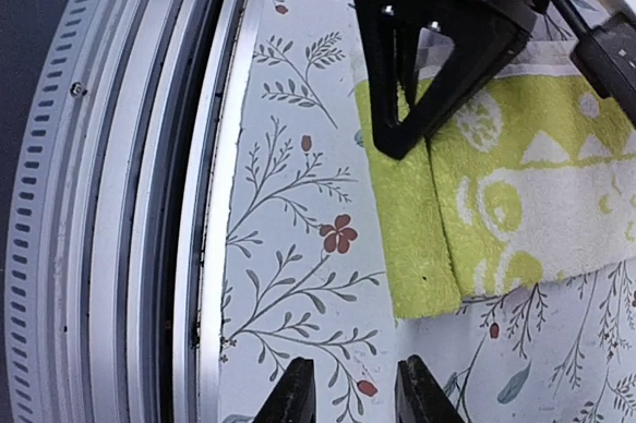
Question: What's the z-distance of the green towel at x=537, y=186 from the camera? A rough figure will do. Spell it out.
Answer: One hundred seventy-one millimetres

Question: is it lined up with the green towel within 38 millimetres or not
Reply YES or NO.
Answer: NO

